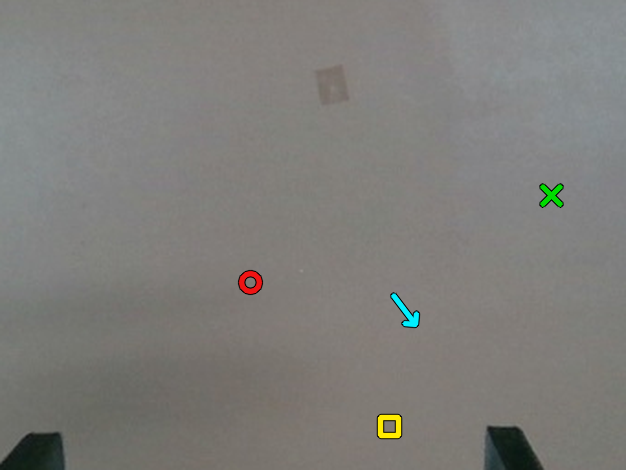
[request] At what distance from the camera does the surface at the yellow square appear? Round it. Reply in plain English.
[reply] The picture puts the surface at the yellow square at a depth of 61 cm.
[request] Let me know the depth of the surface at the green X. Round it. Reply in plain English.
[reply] Relative to the camera, the surface at the green X sits at a depth of 58 cm.
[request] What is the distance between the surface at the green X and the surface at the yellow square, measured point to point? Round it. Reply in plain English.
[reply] The actual distance between the surface at the green X and the surface at the yellow square is close to 24 cm.
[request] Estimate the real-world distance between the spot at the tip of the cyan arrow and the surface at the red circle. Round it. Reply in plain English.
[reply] The estimated distance from the surface at the red circle to the spot at the tip of the cyan arrow is 14 cm.
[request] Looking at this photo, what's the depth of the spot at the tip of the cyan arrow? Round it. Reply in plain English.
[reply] The scene depth at the spot at the tip of the cyan arrow is 60 cm.
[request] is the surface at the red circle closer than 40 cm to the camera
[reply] No.
